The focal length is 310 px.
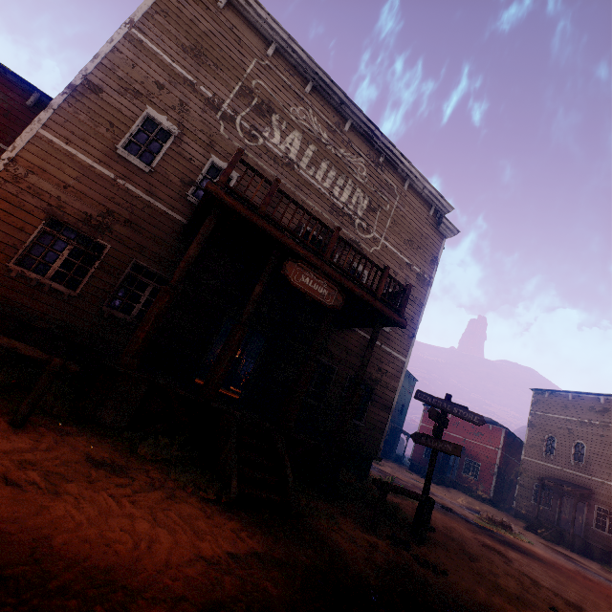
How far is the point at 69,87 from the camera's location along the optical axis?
303 inches

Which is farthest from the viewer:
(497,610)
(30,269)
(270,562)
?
(30,269)

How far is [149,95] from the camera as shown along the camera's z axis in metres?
8.66

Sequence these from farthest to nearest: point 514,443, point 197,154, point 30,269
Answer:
point 514,443
point 197,154
point 30,269

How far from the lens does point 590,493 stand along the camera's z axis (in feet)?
70.0

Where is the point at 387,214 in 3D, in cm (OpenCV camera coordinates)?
(351, -392, 1313)

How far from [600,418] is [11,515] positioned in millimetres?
32878

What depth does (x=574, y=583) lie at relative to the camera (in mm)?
9602

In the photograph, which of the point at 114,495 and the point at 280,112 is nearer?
the point at 114,495

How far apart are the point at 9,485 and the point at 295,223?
9.51 m

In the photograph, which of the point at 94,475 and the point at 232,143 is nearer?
the point at 94,475

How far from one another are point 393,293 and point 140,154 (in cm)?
804

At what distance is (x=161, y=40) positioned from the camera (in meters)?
8.94

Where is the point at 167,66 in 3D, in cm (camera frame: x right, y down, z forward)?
(-405, -703, 898)

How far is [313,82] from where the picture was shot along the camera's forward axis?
11.5 meters

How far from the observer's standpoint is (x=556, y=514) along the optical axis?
22.7 m

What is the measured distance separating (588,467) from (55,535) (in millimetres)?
31844

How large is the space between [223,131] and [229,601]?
10.9 m

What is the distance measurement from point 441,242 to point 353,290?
9.32 metres

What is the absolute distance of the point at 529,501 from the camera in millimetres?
24578

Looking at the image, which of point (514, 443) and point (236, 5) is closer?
point (236, 5)

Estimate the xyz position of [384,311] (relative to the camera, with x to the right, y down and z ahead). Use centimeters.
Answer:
(211, 14, 819)

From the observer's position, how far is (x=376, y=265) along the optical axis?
8344mm
